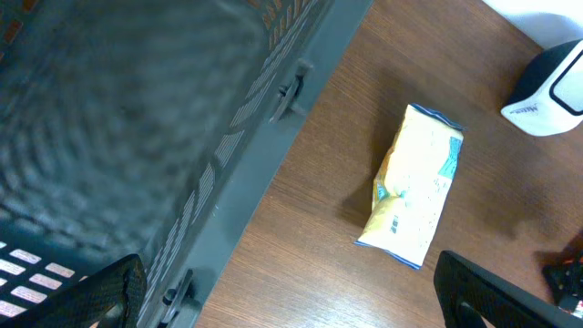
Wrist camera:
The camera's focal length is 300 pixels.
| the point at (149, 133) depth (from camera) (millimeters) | 360 |
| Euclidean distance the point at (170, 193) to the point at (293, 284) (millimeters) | 210 |
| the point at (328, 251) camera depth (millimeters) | 427 |
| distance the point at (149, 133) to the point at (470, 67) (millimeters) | 484 |
